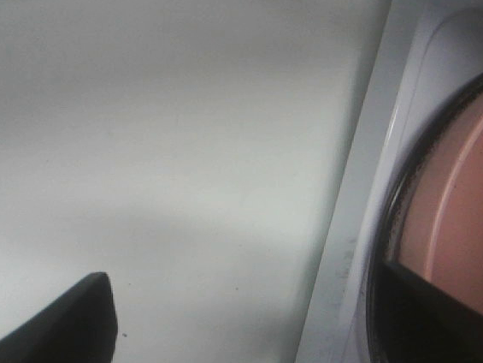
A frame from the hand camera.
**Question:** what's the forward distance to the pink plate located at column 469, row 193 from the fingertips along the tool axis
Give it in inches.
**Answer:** 3.4 inches.

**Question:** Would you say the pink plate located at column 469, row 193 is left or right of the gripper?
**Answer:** Right.

